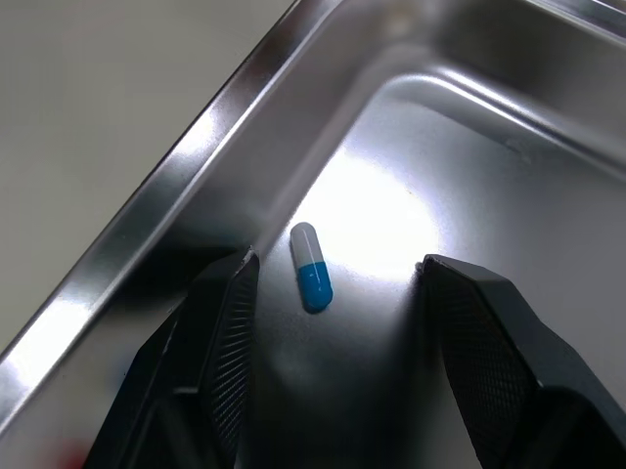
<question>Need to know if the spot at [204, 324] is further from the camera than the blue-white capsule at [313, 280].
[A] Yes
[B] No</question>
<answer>[B]</answer>
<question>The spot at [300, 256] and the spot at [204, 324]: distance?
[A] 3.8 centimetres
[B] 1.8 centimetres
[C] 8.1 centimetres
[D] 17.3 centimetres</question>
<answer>[A]</answer>
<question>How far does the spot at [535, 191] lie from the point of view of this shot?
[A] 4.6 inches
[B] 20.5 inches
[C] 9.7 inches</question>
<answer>[A]</answer>
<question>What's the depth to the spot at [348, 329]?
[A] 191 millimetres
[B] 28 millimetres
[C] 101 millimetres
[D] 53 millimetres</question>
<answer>[C]</answer>
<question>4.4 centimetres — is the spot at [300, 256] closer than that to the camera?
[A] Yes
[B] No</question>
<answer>[B]</answer>
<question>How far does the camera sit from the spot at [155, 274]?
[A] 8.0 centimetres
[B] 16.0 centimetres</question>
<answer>[A]</answer>
